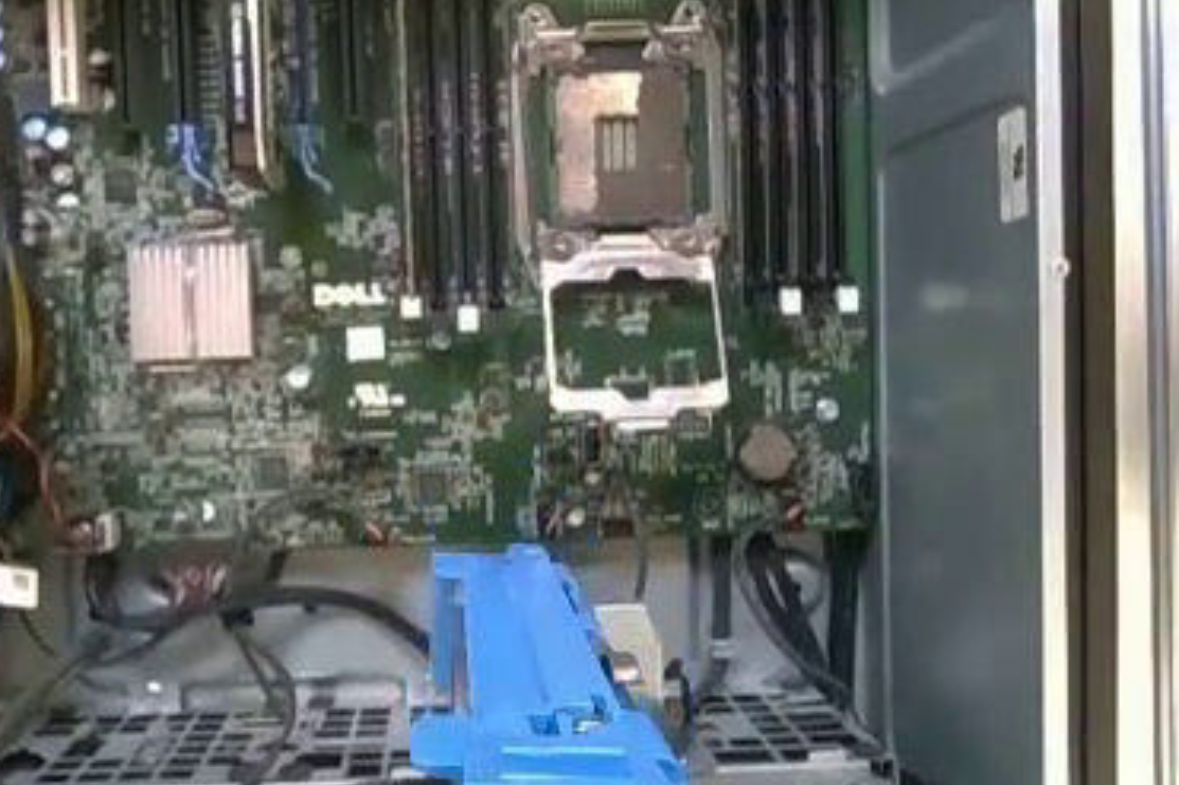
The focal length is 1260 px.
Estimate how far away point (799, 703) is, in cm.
46.9
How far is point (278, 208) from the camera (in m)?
0.461
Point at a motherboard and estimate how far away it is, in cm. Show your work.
Pixel: (424, 65)
Edges: (9, 121), (864, 100)
Apparent span = sqrt((864 - 9)**2 + (121 - 100)**2) = 855 px
Physical span ~ 31.2 cm
Distance = focal length * physical span / apparent span = 1260 * 31.2 / 855 = 46.0 cm
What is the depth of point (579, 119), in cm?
45.8
